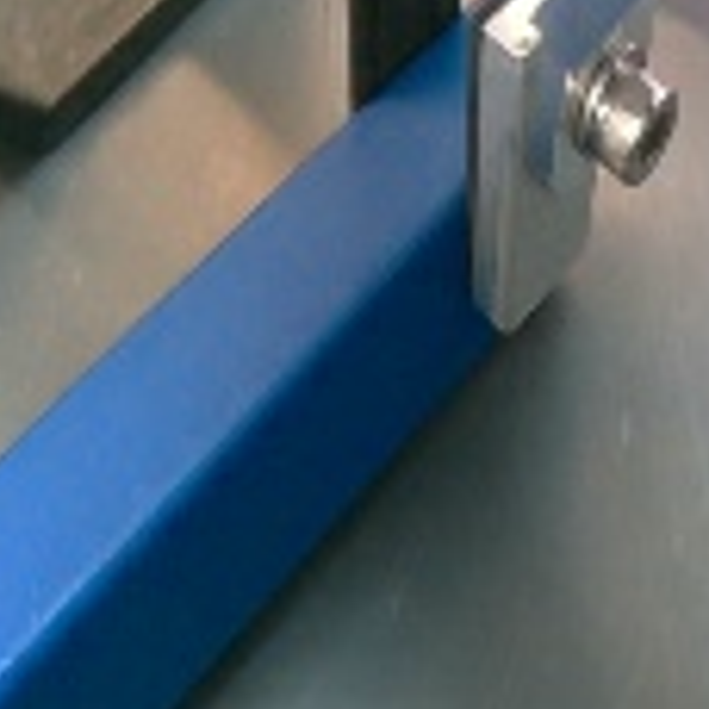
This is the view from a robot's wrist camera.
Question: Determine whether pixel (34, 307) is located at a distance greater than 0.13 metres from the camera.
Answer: Yes.

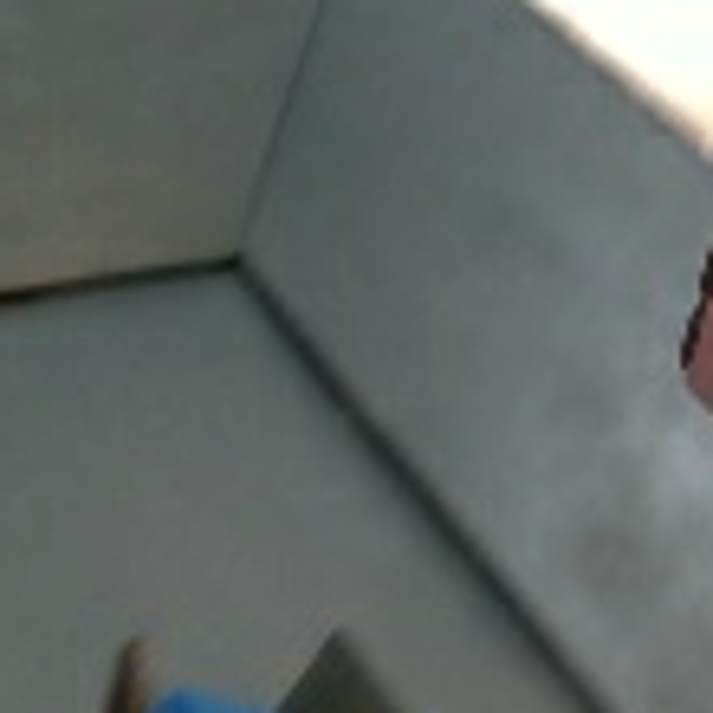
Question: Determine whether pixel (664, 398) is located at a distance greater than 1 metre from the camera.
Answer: No.

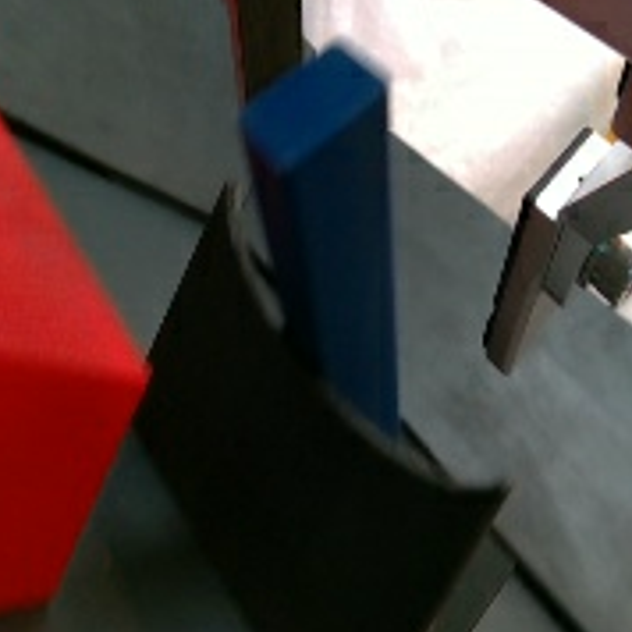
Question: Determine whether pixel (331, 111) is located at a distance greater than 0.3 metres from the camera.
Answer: No.

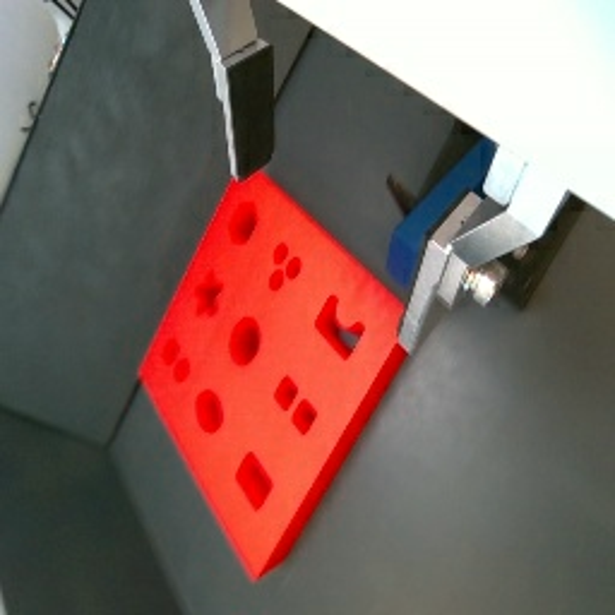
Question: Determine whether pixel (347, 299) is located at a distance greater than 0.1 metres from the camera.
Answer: Yes.

